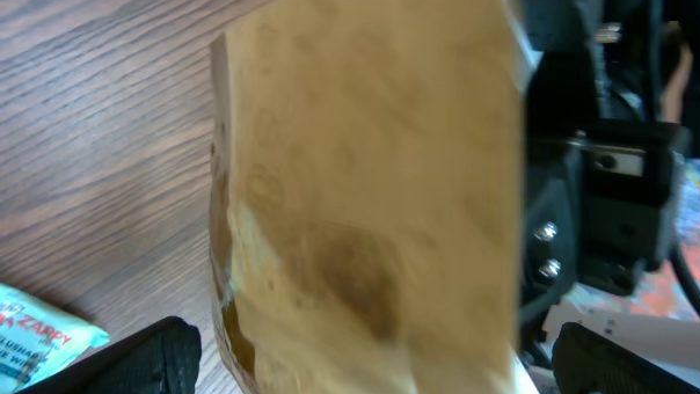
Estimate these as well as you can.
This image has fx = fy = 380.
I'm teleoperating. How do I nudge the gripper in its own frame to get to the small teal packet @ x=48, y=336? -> 212 mm to the left, 112 mm down, 110 mm forward
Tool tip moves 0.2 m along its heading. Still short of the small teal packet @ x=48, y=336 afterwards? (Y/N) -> N
